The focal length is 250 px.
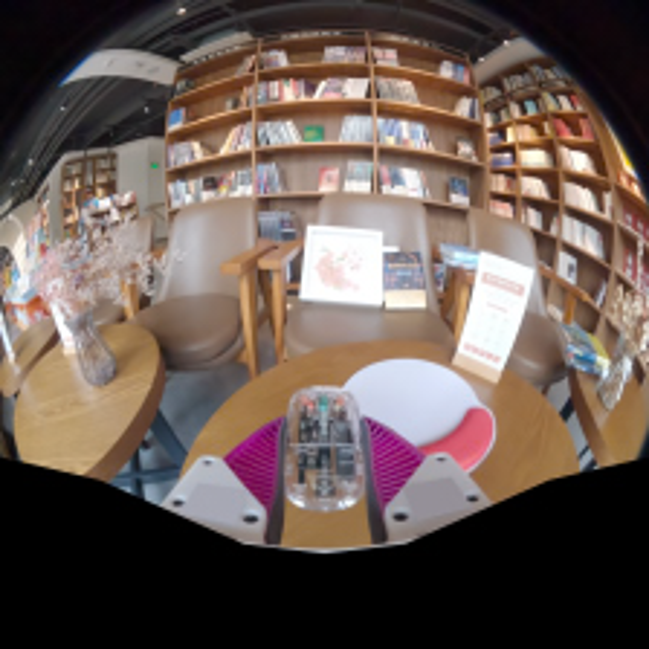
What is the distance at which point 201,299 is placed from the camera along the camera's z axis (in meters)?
0.98

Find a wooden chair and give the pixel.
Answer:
[268, 291]

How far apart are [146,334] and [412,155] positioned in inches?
79.76

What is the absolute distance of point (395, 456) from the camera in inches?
4.14

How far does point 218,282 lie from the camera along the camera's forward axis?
102.8cm

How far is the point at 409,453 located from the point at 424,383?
32.2 cm

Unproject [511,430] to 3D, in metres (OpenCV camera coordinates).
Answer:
(0.293, 0.168, 0.287)

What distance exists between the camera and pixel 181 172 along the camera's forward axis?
1742mm

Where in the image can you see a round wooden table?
(537,441)

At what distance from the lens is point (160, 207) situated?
454.6 centimetres

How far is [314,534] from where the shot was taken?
192 mm

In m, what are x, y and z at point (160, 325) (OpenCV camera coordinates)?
(-0.587, 0.009, 0.772)

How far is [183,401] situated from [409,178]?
6.536 feet

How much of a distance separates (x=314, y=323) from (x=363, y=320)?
15.8 cm

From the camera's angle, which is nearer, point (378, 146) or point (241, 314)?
point (241, 314)

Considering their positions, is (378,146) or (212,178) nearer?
(378,146)

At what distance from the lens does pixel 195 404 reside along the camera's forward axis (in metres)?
1.05

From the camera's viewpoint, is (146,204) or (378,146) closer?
(378,146)

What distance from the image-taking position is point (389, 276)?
900 mm

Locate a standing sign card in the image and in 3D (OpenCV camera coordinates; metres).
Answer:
(493, 311), at (0.293, -0.021, 0.368)

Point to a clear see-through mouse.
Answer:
(325, 450)
